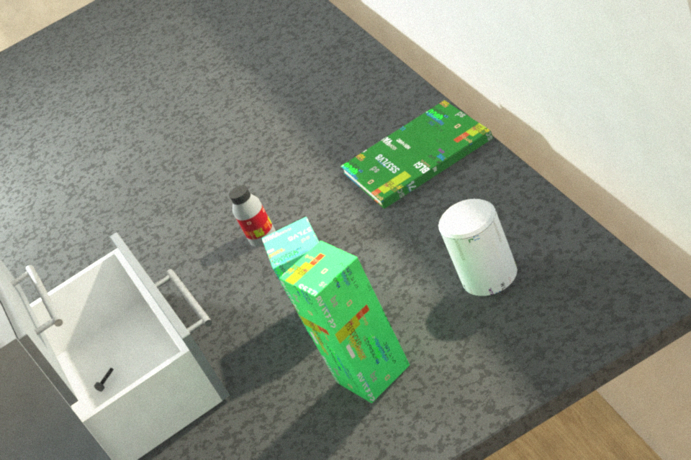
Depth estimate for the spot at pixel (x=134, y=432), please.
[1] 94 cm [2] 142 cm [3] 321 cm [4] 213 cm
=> 2
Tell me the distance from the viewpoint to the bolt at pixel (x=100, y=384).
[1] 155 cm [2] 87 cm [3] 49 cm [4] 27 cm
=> 1
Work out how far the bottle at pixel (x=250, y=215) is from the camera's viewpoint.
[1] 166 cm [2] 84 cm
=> 1
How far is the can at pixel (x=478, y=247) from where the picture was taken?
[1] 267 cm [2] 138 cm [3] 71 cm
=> 2
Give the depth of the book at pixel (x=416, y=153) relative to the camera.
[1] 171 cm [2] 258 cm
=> 1
